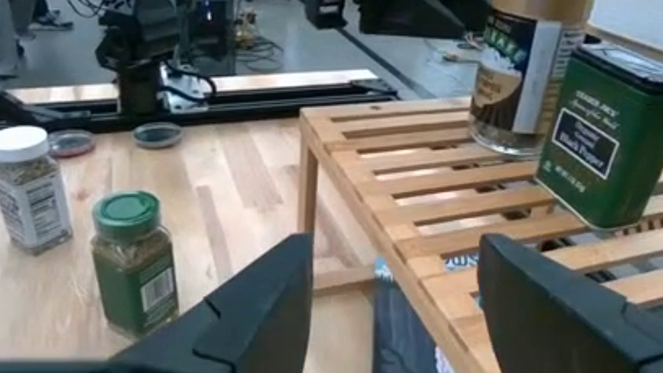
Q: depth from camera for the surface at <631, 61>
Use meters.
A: About 0.253 m.
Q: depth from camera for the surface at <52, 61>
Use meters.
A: About 2.731 m.
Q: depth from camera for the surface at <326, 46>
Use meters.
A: About 3.513 m.
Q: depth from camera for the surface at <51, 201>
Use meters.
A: About 0.477 m.
